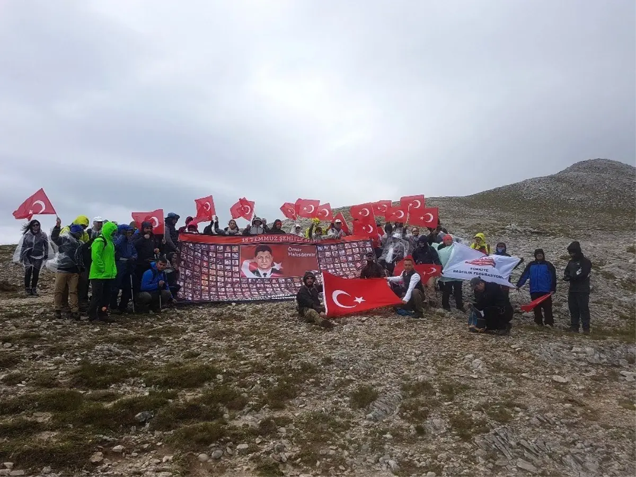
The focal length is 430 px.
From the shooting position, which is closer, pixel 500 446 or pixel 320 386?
pixel 500 446

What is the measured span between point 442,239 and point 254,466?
41.7 ft

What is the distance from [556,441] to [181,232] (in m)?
14.4

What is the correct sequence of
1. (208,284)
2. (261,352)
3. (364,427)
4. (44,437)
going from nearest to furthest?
1. (44,437)
2. (364,427)
3. (261,352)
4. (208,284)

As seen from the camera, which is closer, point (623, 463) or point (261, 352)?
point (623, 463)

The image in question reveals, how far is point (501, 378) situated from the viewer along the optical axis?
943cm

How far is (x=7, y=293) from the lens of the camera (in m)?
16.6

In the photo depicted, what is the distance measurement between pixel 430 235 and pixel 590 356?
7678 mm

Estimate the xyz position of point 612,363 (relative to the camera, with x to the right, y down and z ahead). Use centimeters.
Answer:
(726, 308, 1058)

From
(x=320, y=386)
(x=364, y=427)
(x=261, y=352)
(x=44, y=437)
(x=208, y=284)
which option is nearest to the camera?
(x=44, y=437)

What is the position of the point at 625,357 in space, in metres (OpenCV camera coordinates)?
(7.77, 3.01, 10.88)

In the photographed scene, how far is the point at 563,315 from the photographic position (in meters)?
15.6

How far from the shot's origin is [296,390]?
8719 mm

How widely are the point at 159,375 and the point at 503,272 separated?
11.4 metres

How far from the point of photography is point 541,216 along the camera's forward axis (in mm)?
54062

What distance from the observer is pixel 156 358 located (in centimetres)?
1009

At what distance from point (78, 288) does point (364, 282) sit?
887 cm

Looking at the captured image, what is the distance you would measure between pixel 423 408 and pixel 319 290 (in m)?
7.29

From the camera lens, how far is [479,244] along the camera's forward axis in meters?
16.1

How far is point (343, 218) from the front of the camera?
2016 cm

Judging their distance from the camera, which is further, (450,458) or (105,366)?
(105,366)

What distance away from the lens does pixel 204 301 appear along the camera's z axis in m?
15.6

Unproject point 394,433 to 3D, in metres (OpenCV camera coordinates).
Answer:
(1.31, 3.35, 7.41)
